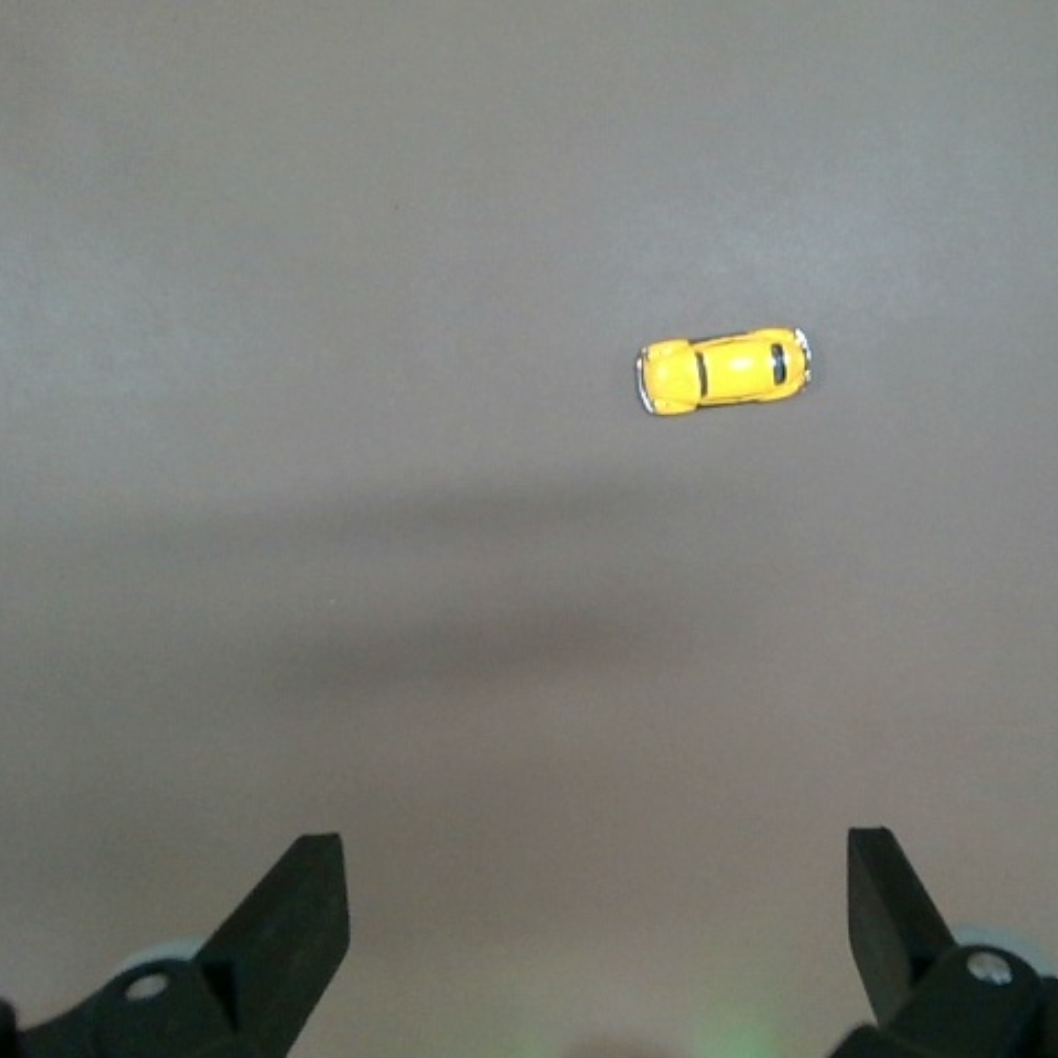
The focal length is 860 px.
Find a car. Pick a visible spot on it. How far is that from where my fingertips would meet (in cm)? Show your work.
Where the fingertips would meet: pixel (599, 843), depth ~ 16.4 cm
Car: pixel (686, 375), depth ~ 54.1 cm
Forward = object depth - fingertip depth = 54.1 - 16.4 = 37.7 cm
Right of the fingertips ~ 3.0 cm
Down from the fingertips ~ -15.9 cm
Total distance = sqrt(forward**2 + right**2 + down**2) = sqrt(37.7**2 + 3.0**2 + (-15.9)**2) = 41.0 cm
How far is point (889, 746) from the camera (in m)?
0.627
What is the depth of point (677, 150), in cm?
55.0
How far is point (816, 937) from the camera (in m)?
0.659
